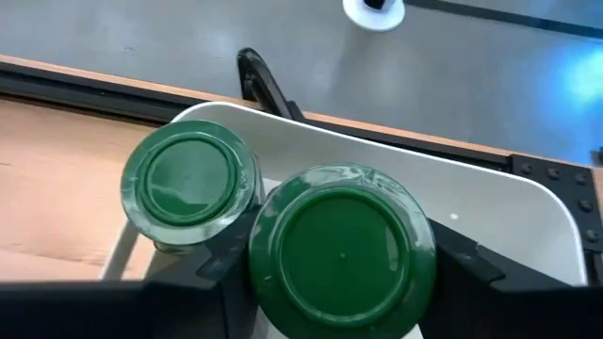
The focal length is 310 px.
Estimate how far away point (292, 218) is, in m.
0.071
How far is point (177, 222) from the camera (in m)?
0.094
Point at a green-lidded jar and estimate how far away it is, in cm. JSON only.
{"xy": [341, 250], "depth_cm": 7.1}
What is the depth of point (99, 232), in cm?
19.9
